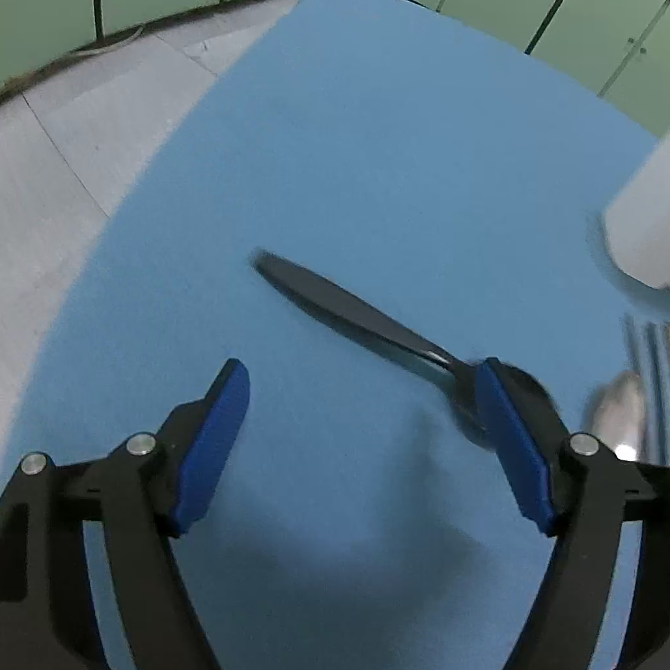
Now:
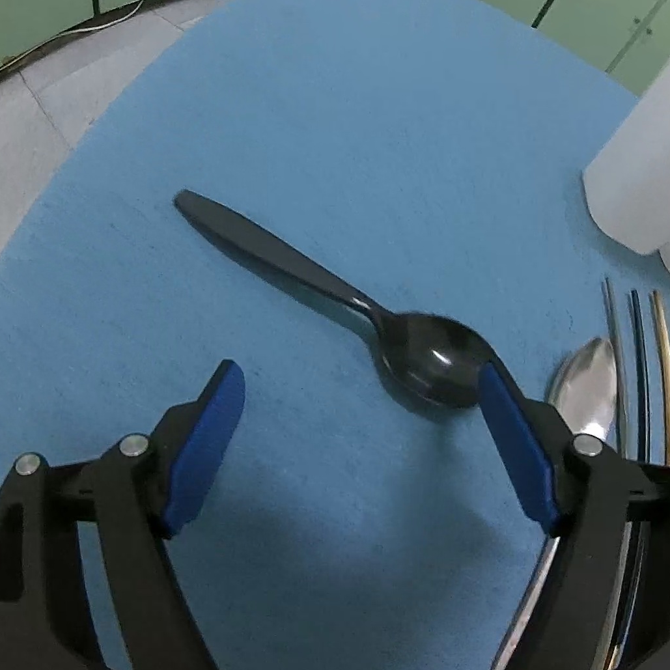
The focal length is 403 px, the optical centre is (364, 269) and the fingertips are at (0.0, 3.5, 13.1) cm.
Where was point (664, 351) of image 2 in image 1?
out of view
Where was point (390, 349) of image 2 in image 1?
[464, 398]
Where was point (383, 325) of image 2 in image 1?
[460, 376]
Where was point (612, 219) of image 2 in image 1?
[629, 258]
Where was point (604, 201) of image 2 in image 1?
[622, 242]
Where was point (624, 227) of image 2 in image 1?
[640, 265]
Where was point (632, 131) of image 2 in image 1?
[649, 178]
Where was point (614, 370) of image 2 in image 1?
[640, 398]
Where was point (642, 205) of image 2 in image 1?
[657, 246]
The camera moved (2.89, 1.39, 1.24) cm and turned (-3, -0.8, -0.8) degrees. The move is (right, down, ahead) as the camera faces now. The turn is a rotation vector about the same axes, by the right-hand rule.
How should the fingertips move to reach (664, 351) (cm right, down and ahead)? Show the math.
Match in image 1: out of view, so can't triangulate
Estimated depth ≈ 18.3 cm
Right of the camera ≈ 17.5 cm
Down from the camera ≈ 4.8 cm
Offset = (right, down, depth) − fingertips = (17.5, 4.8, 18.3) − (0.0, 3.5, 13.1) = (17.5, 1.3, 5.2) cm
Between the fingers? no
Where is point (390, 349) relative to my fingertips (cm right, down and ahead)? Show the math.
Match in image 1: (464, 398)
Lens distortion: small
Without the rotation = (464, 398) rotated by (3, 0.8, 0.8) degrees = (467, 377)
Disparity in x = 467 − 390 = 77 px
Pixels from centre = 467 − 364 = 103 px
Depth = (focal length × move right − pixels from centre × move ahead) ÷ disparity = (403 × 2.89 − 103 × 1.24) ÷ 77 = (1164.67 − 127.72) ÷ 77 = 1036.95 ÷ 77 = 13.5 cm
Right of the camera = (x − centre x) × depth ÷ focal length = (390 − 364) × 13.5 ÷ 403 = 0.9 cm
Down from the camera = (y − centre y) × depth ÷ focal length = (349 − 269) × 13.5 ÷ 403 = 2.7 cm
Offset = (right, down, depth) − fingertips = (0.9, 2.7, 13.5) − (0.0, 3.5, 13.1) = (0.9, -0.8, 0.4) cm
Between the fingers? maybe
